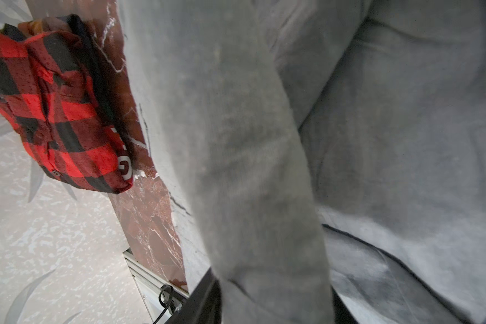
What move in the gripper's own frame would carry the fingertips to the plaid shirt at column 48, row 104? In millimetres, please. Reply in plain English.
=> 292 millimetres to the left, 43 millimetres up and 204 millimetres forward, gripper frame.
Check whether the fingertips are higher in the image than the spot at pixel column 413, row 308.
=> Yes.
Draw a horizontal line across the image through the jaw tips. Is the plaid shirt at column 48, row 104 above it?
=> Yes.
